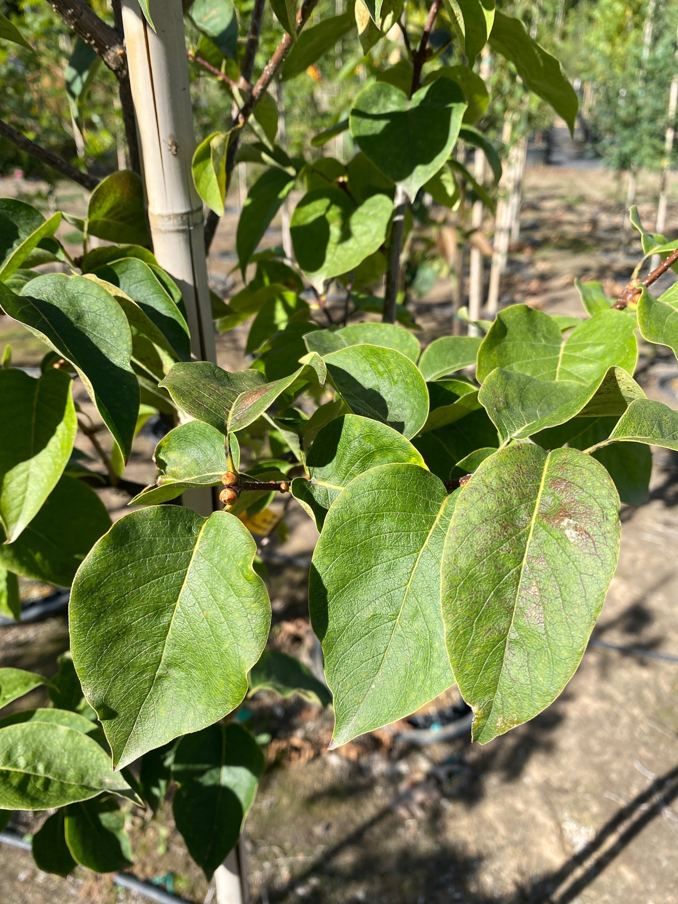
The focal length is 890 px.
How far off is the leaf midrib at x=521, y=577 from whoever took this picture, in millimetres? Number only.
317
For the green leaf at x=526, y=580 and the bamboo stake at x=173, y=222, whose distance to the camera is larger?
bamboo stake
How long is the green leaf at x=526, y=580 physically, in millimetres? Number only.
105
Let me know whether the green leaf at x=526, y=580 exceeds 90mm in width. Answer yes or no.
no
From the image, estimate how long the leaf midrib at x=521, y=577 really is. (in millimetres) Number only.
103
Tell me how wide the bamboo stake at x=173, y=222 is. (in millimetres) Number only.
22
